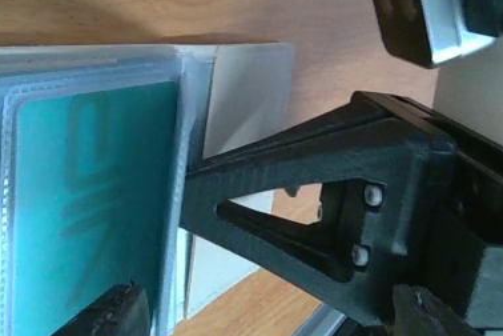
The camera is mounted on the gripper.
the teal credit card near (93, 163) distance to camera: 12.9 centimeters
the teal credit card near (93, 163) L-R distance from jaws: 4.4 centimeters left
